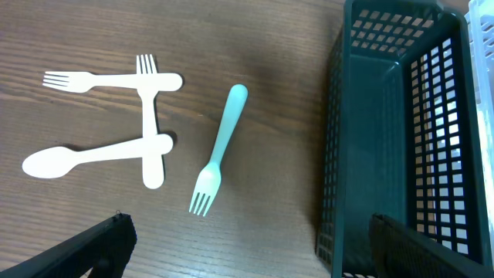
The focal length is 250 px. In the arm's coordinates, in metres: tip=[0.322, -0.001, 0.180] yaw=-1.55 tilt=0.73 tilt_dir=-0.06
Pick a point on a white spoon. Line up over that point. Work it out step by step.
White spoon: pixel (50, 162)
Going straight down, the gripper lands at: (234, 216)
Offset right in the image ≈ -0.202 m
Offset up in the image ≈ 0.054 m
Image right, in the arm's axes = (cos(yaw), sin(yaw)) = (cos(-1.55), sin(-1.55)) = (0.021, -1.000)
Image up, in the arm's axes = (-sin(yaw), cos(yaw)) = (1.000, 0.021)
Move = offset right × image right + offset up × image up = -0.202 × (0.021, -1.000) + 0.054 × (1.000, 0.021) = (0.050, 0.203) m
New position = tip + move = (0.322, -0.001) + (0.050, 0.203) = (0.372, 0.202) m
Distance to move = √(0.050² + 0.203²) = 0.209 m
Lined up before the move (within 0.02 m)? 0.209 ≥ 0.02, so no
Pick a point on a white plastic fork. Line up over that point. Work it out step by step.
White plastic fork: pixel (69, 81)
Going straight down, the gripper lands at: (234, 216)
Offset right in the image ≈ -0.203 m
Offset up in the image ≈ 0.154 m
Image right, in the arm's axes = (cos(yaw), sin(yaw)) = (cos(-1.55), sin(-1.55)) = (0.021, -1.000)
Image up, in the arm's axes = (-sin(yaw), cos(yaw)) = (1.000, 0.021)
Move = offset right × image right + offset up × image up = -0.203 × (0.021, -1.000) + 0.154 × (1.000, 0.021) = (0.150, 0.206) m
New position = tip + move = (0.322, -0.001) + (0.150, 0.206) = (0.472, 0.205) m
Distance to move = √(0.150² + 0.206²) = 0.255 m
Lined up before the move (within 0.02 m)? 0.255 ≥ 0.02, so no
